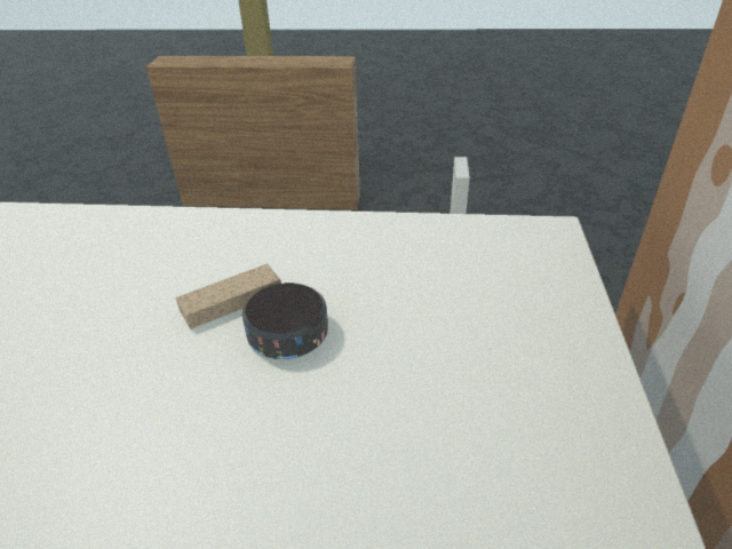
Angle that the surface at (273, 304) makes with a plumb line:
90°
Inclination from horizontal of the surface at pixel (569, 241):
0°
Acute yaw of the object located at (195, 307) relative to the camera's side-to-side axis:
33°
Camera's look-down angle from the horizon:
38°
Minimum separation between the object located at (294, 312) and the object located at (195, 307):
18 mm
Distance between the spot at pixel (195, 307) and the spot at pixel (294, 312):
113 mm
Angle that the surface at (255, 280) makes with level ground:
1°
